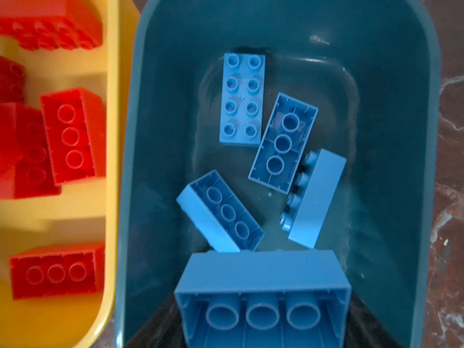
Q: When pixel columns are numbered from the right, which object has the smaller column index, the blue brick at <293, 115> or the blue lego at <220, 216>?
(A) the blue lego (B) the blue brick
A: (B) the blue brick
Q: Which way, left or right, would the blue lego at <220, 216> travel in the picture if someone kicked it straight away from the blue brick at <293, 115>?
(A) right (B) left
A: (B) left
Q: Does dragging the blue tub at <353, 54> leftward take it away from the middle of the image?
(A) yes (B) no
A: (B) no
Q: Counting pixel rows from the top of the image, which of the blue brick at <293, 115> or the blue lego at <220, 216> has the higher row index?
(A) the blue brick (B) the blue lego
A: (B) the blue lego
